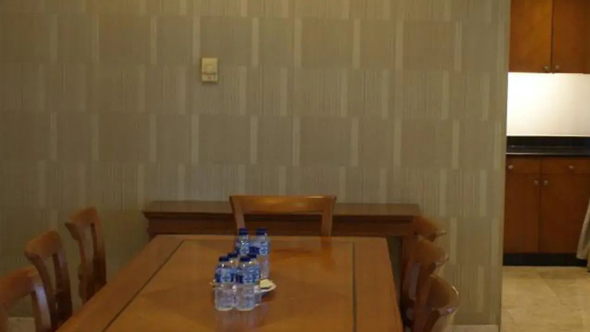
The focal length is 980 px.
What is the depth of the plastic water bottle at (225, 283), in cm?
318.6
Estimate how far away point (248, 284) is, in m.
3.189
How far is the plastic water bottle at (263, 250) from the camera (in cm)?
355.1
